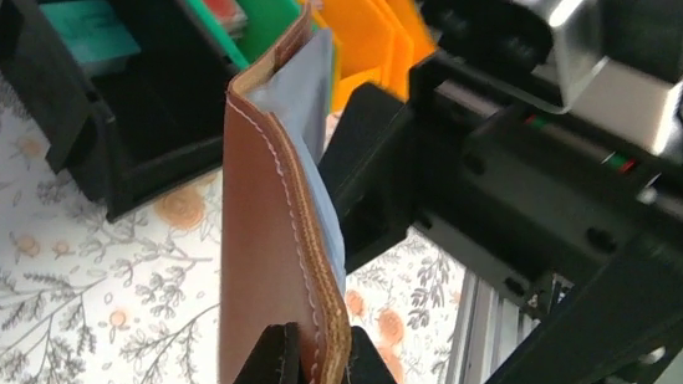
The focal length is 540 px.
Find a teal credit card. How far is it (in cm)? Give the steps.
Pixel: (97, 39)
Edge pixels: (72, 1), (117, 67)
Span in the image = sqrt((117 - 72)^2 + (67 - 1)^2) = 80 px
Physical span: about 6.0 cm
Depth = focal length * physical span / span in the image = 540 * 6.0 / 80 = 40.5 cm
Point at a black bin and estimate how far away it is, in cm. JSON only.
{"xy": [127, 108], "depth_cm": 40.7}
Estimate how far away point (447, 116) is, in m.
0.181
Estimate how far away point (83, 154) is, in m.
0.326
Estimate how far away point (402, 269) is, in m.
0.494
